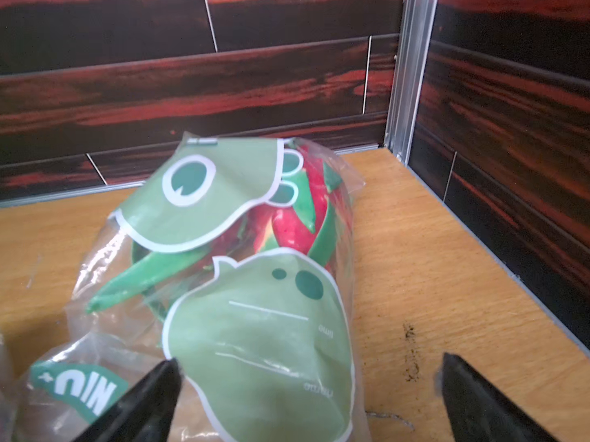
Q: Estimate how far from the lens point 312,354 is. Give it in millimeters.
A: 143 mm.
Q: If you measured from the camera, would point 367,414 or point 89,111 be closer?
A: Point 367,414.
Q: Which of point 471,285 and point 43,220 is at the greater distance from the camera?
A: Point 43,220.
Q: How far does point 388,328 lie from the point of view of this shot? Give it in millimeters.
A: 226 mm.
